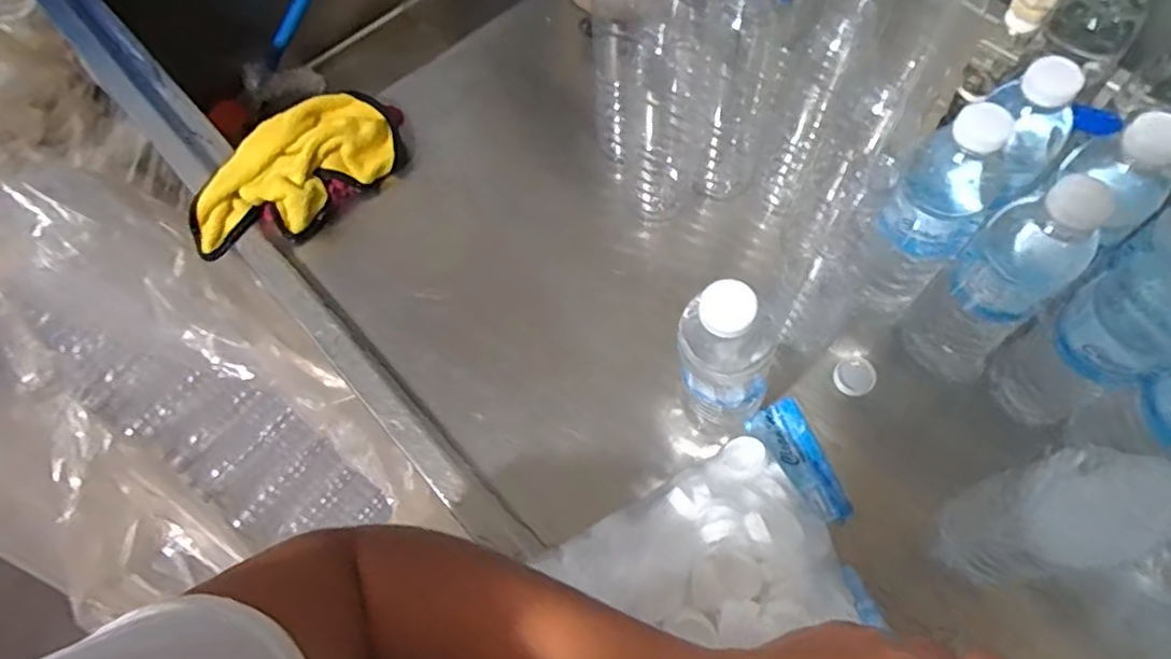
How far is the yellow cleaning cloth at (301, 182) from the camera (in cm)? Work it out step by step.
Edge pixels: (196, 248), (389, 107)
Real size: about 23.2 cm
Apparent size = sqrt((389 - 196)^2 + (248 - 107)^2) = 239 px
Focal length: about 680 px
Distance = focal length * real size / apparent size = 680 * 23.2 / 239 = 66.0 cm
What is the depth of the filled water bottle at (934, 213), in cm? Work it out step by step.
Edge pixels: (1003, 107), (867, 314)
Real size: about 18.1 cm
Apparent size = sqrt((1003 - 867)^2 + (314 - 107)^2) = 248 px
Distance = focal length * real size / apparent size = 680 * 18.1 / 248 = 49.6 cm
